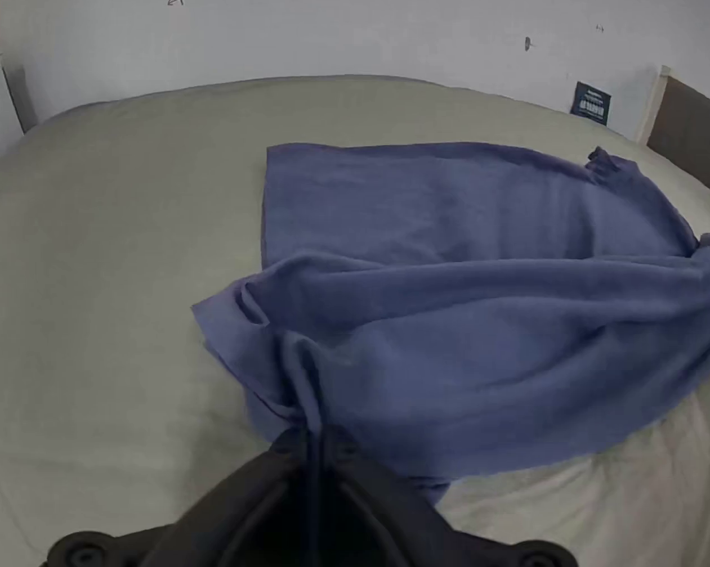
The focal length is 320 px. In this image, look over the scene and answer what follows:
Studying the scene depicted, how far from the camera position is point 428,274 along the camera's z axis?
172 mm

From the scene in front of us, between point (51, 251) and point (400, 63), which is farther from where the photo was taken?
point (400, 63)

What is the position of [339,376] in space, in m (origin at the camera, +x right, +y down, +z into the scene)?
(-0.006, 0.041, 0.136)

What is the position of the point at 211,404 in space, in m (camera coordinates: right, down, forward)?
(-0.067, 0.058, 0.134)

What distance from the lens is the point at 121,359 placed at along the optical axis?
142 mm

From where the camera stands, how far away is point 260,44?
660mm

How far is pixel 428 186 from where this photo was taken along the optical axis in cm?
25.5

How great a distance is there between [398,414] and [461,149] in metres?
0.268

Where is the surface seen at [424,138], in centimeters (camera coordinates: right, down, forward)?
(9.4, -18.8, 38.5)

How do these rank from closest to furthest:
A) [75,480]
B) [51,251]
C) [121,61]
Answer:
[75,480] < [51,251] < [121,61]

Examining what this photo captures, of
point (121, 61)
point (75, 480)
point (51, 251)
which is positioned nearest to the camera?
point (75, 480)

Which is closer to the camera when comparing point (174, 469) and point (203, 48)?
point (174, 469)

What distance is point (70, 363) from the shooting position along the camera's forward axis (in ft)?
0.440

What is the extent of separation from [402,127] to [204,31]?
671 millimetres

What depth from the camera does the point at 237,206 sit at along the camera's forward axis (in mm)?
245

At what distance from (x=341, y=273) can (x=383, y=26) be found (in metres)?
0.826

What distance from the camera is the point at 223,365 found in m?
0.147

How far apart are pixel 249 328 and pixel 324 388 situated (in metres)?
0.047

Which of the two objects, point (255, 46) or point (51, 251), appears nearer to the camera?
point (51, 251)

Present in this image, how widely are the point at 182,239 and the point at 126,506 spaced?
18.2cm

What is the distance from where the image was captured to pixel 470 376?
0.480 ft

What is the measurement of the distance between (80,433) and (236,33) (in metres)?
0.916

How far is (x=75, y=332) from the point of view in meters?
0.148
